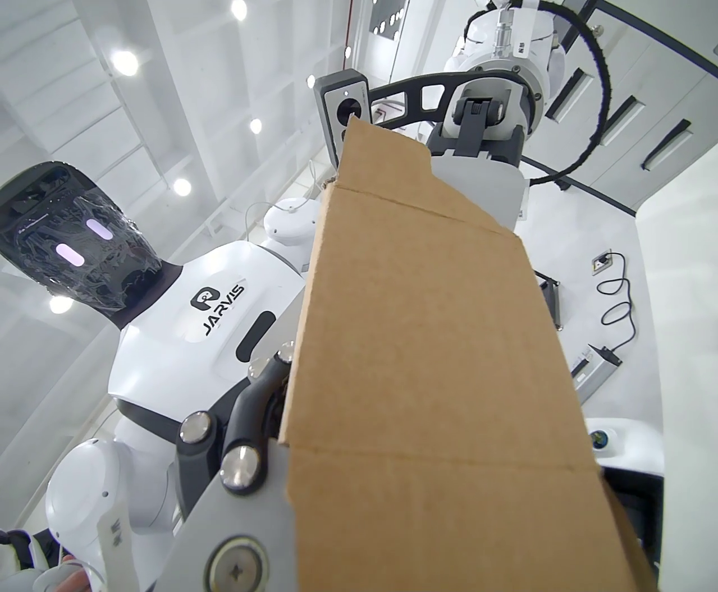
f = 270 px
Is the spot at [177, 79] further away from the camera than the carton near [421, 335]? (Y/N)
Y.

Which sits in front relative to the camera, the spot at [422, 80] or the spot at [144, 141]? Answer in a sentence.
The closer one is the spot at [422, 80].

How much distance lies between the spot at [490, 96] and the carton near [421, 335], point to point? Answer in a sentence.
I get 16 cm.

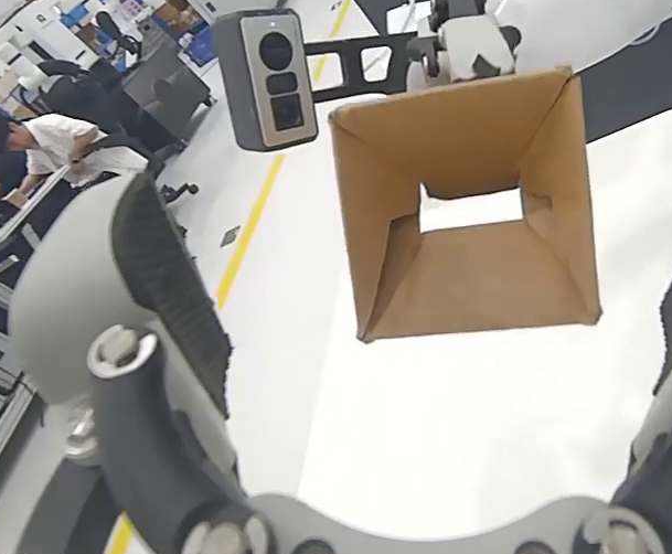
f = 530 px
Is the carton near [468, 280] further away from the camera than the spot at [240, 351]? (Y/N)
N.

Which sits in front relative to the camera, the spot at [440, 454] or the spot at [447, 44]? Answer in a sentence.
The closer one is the spot at [447, 44].

How much distance lies between the carton near [468, 280] and the spot at [128, 166], point to point? Answer in a sentence.
I get 354 cm.

